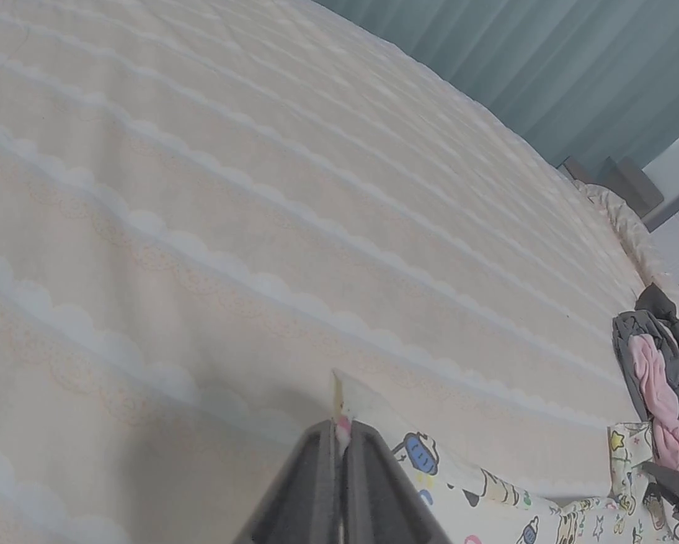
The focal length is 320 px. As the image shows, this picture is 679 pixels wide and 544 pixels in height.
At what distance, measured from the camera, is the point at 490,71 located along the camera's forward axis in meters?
1.004

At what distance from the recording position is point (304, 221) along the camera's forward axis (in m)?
0.241

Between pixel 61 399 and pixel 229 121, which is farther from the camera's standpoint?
pixel 229 121

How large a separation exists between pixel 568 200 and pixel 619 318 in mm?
423

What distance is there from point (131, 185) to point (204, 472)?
0.175 meters

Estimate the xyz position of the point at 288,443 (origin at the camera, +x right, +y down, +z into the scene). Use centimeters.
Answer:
(-2.5, 8.6, 14.9)

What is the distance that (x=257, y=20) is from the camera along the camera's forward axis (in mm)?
461

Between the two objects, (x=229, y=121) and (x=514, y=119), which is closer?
(x=229, y=121)

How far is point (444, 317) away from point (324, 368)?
0.122m

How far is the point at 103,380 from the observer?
0.123m

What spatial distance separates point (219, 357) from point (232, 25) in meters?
0.500

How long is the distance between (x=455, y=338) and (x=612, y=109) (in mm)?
1570

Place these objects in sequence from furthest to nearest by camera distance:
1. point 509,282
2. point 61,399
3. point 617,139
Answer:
point 617,139 > point 509,282 > point 61,399

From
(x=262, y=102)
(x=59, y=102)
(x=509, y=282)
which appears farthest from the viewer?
(x=509, y=282)

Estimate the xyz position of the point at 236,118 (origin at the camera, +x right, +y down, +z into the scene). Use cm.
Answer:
(-9.6, -14.1, 27.3)

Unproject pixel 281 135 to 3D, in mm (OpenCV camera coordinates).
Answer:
(-55, -130, 290)

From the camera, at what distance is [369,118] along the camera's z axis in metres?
0.408

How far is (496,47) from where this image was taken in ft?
3.068

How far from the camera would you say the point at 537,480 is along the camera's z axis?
207 millimetres

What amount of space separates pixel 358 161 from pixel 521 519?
0.332 m

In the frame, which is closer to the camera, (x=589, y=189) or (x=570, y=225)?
(x=570, y=225)

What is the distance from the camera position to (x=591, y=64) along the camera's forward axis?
2.914ft

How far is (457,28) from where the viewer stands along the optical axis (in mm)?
913
